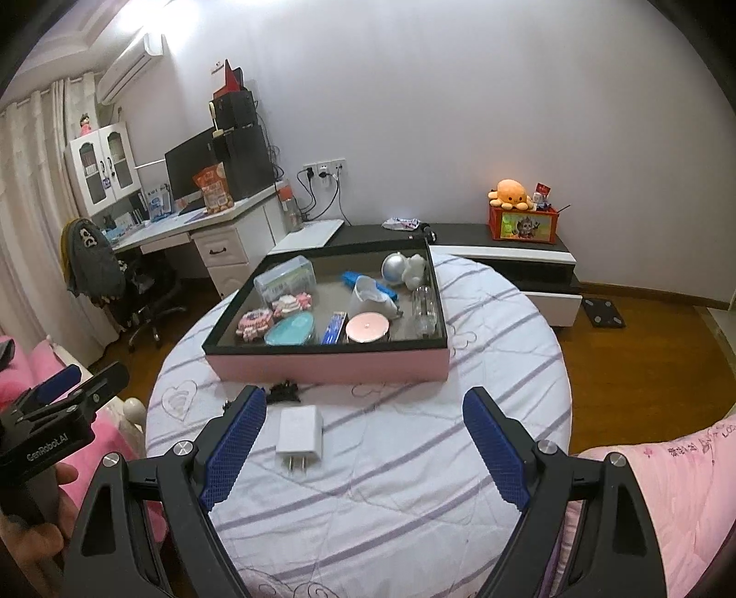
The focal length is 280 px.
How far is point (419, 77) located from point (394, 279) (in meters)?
1.224

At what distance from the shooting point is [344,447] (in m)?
0.241

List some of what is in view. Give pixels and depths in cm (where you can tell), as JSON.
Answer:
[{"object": "pink round tin", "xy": [367, 327], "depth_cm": 28.6}, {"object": "clear plastic box", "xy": [285, 278]}, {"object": "white charger plug", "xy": [299, 435], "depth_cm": 23.8}, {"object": "low cabinet", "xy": [506, 251], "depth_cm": 109.9}]

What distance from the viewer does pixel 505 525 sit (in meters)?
0.153

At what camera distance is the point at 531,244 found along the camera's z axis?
1.119 m

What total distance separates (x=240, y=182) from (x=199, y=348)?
111.0 cm

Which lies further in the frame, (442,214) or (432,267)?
(442,214)

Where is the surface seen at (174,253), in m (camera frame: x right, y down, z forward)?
(-1.655, -0.540, 2.057)

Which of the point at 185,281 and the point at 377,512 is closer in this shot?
the point at 377,512

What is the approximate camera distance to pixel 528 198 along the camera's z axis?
1.105 meters

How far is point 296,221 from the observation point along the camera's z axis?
150.0 cm

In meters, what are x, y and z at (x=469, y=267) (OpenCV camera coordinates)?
(0.178, -0.080, 0.446)

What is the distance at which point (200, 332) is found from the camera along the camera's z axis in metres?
0.416

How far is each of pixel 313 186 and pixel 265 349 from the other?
55.17 inches

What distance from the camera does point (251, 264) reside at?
1.257 m

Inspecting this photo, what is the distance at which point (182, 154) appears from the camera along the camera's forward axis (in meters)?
1.291

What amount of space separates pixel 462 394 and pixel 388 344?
93mm

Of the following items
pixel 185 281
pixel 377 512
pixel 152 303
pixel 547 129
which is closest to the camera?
pixel 377 512
